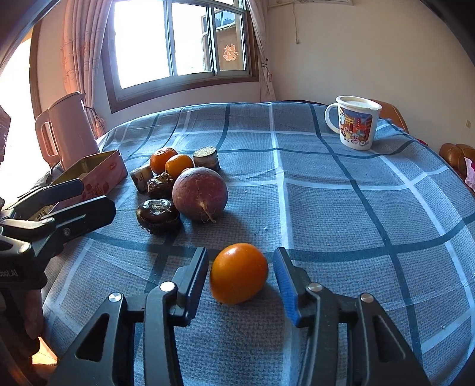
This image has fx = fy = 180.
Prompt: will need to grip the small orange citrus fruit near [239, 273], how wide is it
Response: around 3.5 centimetres

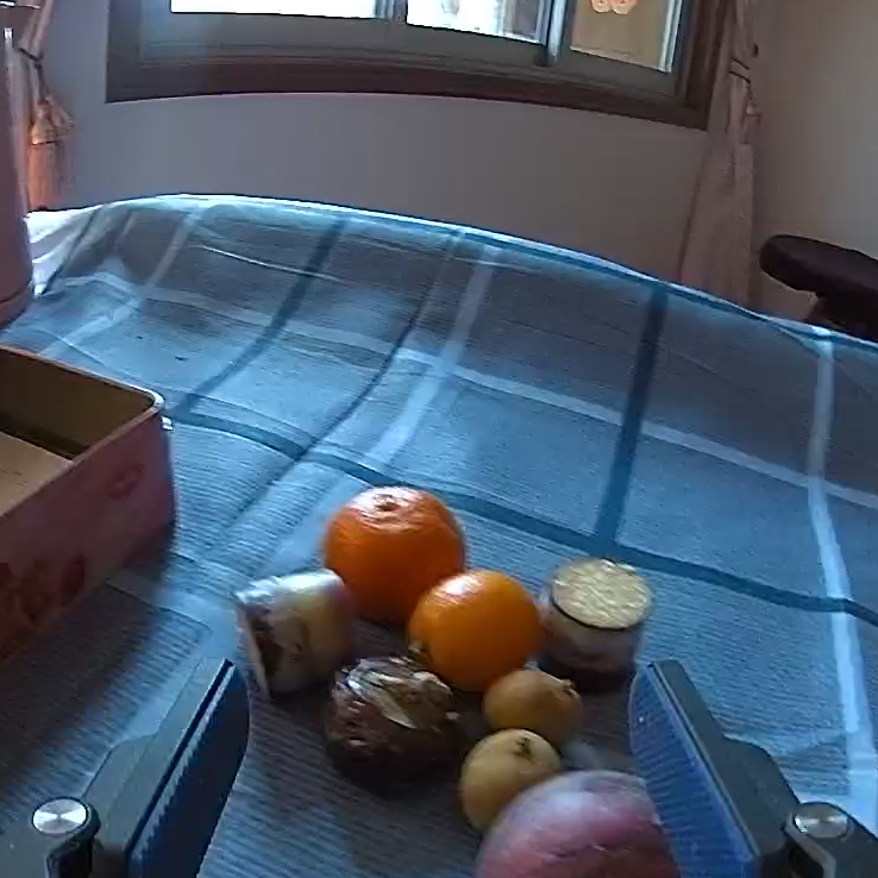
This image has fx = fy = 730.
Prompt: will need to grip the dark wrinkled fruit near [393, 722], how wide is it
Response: around 3.7 centimetres

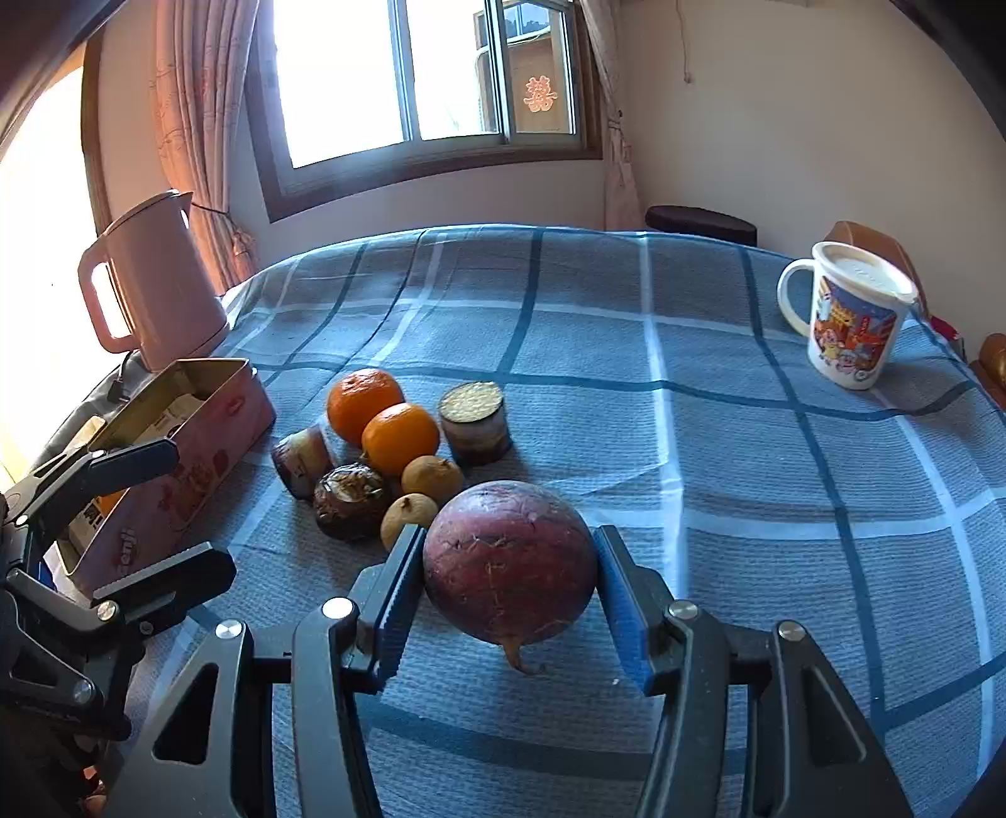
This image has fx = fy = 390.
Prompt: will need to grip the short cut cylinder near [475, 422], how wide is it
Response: around 3.3 centimetres

